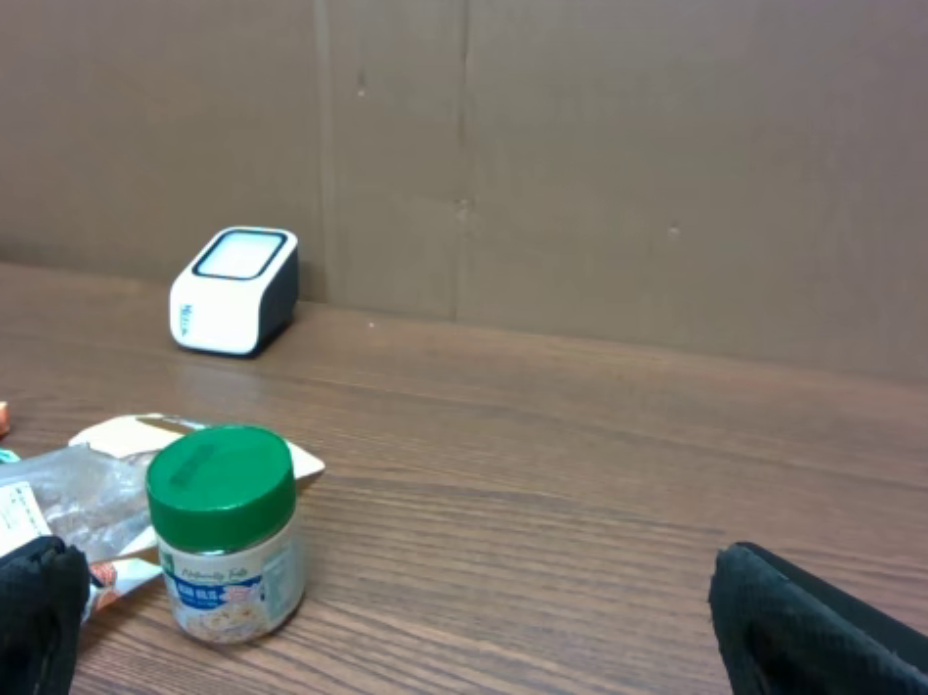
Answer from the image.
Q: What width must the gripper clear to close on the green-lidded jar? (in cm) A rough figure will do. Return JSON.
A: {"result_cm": 6}
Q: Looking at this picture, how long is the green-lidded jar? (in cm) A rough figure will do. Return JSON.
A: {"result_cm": 10}
